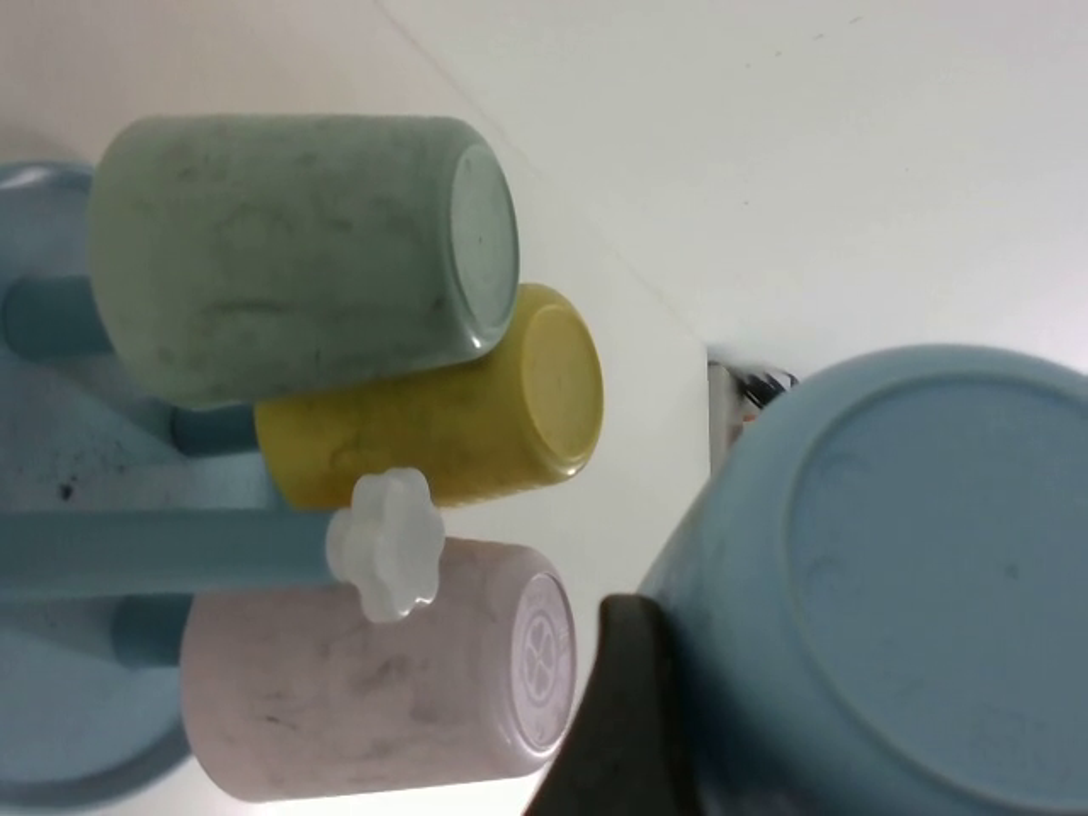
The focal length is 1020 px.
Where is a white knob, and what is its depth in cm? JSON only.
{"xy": [386, 546], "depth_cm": 20.7}
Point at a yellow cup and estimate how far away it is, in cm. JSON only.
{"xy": [432, 419], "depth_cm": 27.6}
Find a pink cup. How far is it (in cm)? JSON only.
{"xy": [376, 679], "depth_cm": 25.3}
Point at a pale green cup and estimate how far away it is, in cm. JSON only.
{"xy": [291, 255], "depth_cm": 22.8}
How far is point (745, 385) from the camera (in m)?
1.125
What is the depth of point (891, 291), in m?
0.859
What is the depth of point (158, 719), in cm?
33.8
